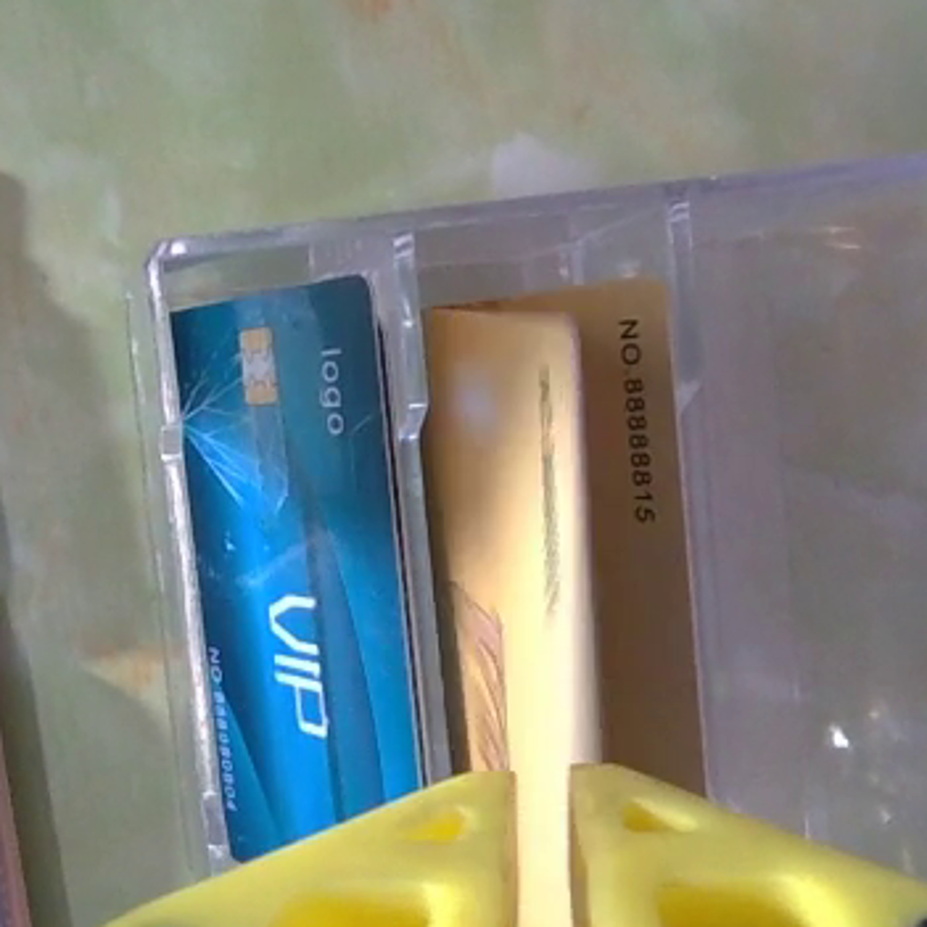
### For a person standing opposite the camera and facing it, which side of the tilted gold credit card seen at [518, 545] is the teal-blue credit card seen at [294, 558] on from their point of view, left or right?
right

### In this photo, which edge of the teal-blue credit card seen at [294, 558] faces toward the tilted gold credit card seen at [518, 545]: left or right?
right

